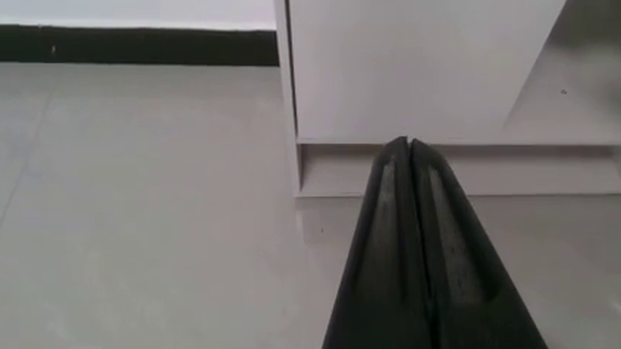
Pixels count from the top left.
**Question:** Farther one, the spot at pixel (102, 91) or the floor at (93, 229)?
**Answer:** The spot at pixel (102, 91), it's more distant.

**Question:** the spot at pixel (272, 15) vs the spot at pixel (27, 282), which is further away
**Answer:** The spot at pixel (272, 15) is further away.

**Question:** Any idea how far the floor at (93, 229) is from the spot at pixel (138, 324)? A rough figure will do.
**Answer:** They're about 0.13 m apart.

